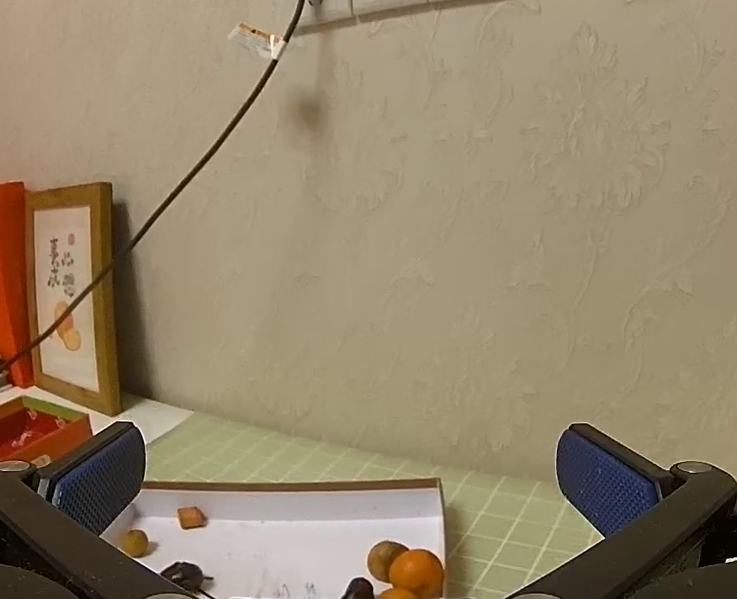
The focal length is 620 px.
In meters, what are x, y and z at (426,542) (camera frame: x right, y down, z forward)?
(0.053, 0.222, 0.545)

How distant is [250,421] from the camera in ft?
2.784

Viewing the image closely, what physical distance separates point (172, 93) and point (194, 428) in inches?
17.50

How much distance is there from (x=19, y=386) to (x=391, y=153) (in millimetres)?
807

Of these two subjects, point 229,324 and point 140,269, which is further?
point 140,269

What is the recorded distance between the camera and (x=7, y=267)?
0.954m

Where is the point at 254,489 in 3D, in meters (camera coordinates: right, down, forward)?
(-0.111, 0.186, 0.592)

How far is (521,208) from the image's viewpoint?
0.585 meters

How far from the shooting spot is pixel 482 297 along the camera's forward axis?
2.062 feet

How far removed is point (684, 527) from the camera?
0.240 ft

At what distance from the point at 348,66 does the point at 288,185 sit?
0.156 meters

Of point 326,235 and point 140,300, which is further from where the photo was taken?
point 140,300

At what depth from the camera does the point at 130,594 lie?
6.1 cm

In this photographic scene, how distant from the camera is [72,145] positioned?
0.909 metres

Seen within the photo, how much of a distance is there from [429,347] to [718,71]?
1.328 feet

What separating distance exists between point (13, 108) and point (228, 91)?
1.831 ft

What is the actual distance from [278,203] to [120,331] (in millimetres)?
399

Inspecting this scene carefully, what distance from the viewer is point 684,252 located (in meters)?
0.514

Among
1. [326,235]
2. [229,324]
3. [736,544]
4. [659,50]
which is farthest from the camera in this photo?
[229,324]

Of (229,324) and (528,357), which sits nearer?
(528,357)

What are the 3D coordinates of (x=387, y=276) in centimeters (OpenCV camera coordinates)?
(2.0, -2.5, 67.9)

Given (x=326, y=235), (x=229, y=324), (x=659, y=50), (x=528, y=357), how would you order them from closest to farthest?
(x=659, y=50) → (x=528, y=357) → (x=326, y=235) → (x=229, y=324)

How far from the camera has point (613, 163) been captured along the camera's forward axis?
0.528 metres
